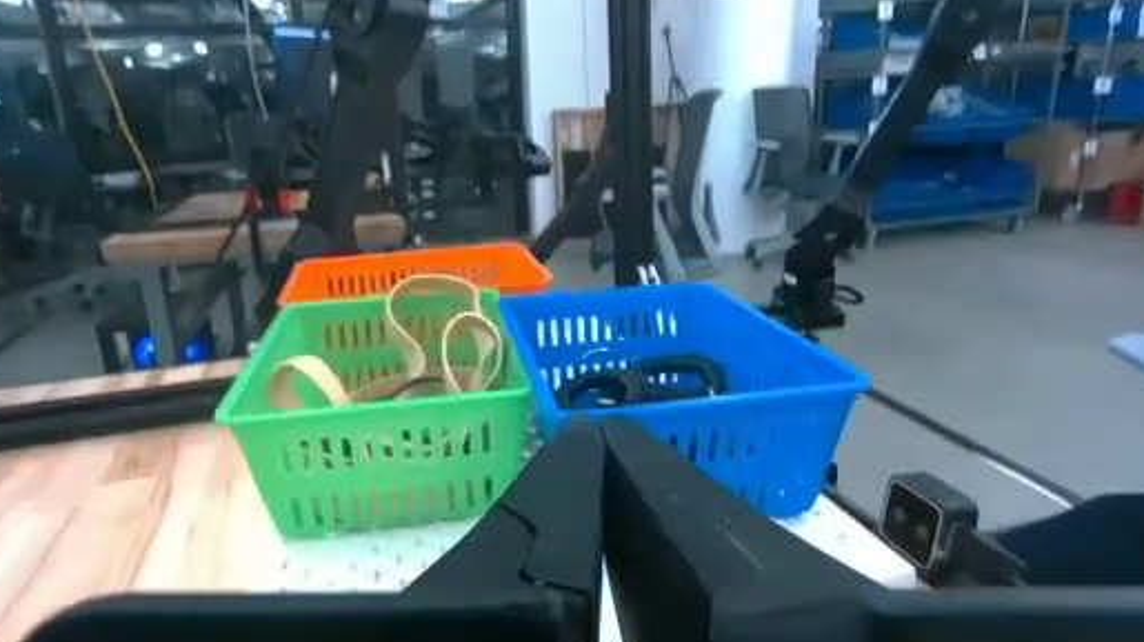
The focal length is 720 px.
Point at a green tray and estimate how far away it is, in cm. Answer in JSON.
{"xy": [398, 463], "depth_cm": 25.9}
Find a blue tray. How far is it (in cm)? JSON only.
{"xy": [760, 434], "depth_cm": 24.5}
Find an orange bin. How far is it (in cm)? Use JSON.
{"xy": [498, 265], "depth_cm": 48.0}
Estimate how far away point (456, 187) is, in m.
2.42
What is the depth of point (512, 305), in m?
0.36
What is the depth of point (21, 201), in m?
4.17
